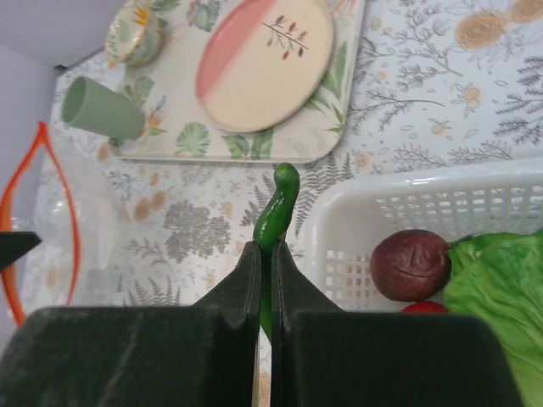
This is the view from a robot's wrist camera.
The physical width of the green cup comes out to 70mm.
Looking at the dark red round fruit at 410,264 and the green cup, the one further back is the green cup.
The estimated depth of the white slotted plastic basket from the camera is 224mm.
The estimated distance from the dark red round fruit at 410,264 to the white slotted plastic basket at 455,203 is 58mm.
